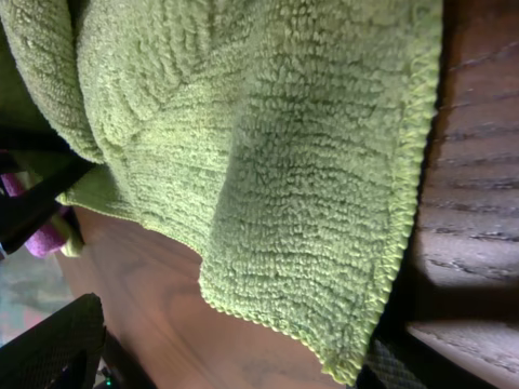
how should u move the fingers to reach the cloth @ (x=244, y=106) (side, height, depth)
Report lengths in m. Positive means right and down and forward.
[0.006, -0.055, 0.012]
